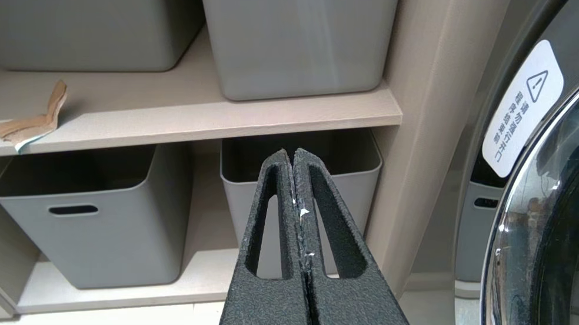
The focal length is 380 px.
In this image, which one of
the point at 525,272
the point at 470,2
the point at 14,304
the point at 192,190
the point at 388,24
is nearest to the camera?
the point at 525,272

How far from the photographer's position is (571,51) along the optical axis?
24.2cm

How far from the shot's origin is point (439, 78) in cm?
42.8

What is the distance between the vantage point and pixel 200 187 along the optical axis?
968mm

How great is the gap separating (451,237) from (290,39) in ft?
0.989

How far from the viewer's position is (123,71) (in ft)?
2.030

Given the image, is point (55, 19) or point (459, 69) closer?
point (459, 69)

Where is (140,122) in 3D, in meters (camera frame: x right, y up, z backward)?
(-0.209, 0.056, -0.517)

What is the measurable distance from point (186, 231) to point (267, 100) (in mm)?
458

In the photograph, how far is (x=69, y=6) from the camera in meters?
0.539

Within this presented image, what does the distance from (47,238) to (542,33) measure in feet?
2.387

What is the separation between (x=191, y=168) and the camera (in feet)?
3.224

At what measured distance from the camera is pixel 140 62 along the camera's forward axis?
23.69 inches

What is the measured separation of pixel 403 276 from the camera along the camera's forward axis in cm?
67.3

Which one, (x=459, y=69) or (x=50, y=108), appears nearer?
(x=459, y=69)

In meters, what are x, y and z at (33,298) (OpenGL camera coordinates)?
(-0.533, -0.283, -0.737)

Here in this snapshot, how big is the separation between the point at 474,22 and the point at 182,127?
0.358 metres

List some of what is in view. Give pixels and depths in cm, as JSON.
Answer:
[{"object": "washer door", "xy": [559, 197], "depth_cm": 26.7}]
